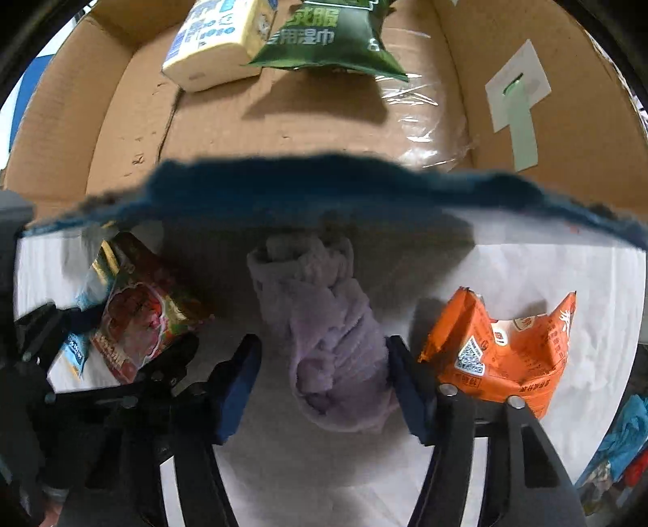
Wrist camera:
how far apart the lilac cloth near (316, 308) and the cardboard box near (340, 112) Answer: 11.0 cm
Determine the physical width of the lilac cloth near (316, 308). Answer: 4.0 cm
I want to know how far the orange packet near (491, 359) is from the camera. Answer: 9.7 cm
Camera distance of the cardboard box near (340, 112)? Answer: 12.3 cm
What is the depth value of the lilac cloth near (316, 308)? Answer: 10.1 cm
